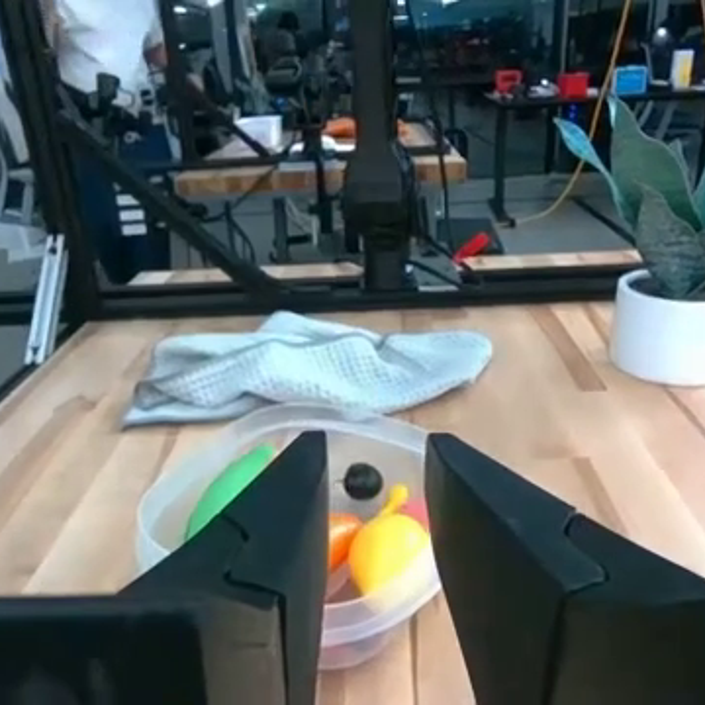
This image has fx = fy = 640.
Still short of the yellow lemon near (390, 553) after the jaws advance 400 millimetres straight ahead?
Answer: nope
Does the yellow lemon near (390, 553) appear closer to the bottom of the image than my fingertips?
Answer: yep
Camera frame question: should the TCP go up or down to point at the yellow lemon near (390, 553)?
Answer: down
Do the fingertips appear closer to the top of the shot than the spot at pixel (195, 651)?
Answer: yep
